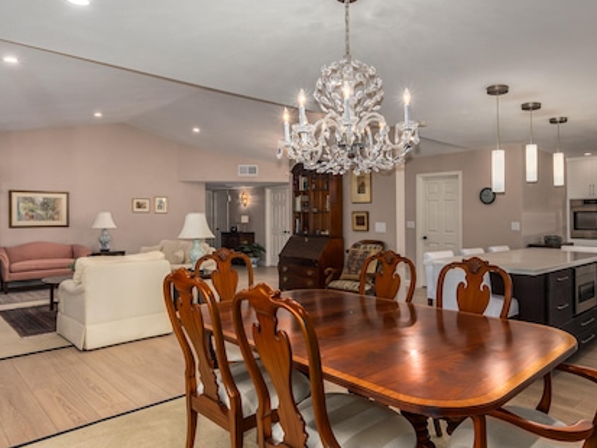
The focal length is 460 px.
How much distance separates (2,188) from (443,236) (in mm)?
7388

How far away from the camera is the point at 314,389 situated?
4.49ft

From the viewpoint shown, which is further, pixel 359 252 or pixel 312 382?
pixel 359 252

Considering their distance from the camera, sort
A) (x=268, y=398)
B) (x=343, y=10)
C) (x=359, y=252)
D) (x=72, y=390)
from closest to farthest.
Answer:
(x=268, y=398), (x=343, y=10), (x=72, y=390), (x=359, y=252)

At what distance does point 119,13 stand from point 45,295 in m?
6.29

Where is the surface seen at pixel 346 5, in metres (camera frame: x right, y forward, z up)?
(0.24, 2.21, 1.06)

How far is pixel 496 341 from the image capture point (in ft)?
5.85

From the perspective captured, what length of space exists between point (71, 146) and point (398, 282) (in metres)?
7.91

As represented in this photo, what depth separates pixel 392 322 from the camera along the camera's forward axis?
213cm

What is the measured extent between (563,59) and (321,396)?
268cm

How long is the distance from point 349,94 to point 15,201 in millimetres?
7915

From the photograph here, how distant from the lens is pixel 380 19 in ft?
7.77

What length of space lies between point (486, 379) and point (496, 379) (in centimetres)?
3

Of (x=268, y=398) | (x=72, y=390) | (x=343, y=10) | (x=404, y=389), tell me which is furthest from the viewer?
(x=72, y=390)

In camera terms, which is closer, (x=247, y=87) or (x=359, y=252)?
(x=247, y=87)

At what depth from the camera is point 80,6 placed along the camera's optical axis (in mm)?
2340

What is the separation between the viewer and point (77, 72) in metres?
5.25

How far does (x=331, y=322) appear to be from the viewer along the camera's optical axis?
7.07 ft

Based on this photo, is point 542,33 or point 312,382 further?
point 542,33

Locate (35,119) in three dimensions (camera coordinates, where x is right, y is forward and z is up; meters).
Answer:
(-4.08, 7.61, 1.64)

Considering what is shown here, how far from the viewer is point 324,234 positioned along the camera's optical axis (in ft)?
22.8

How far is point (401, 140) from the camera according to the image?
276 cm

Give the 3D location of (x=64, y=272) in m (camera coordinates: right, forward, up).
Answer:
(-3.97, 8.27, -0.83)
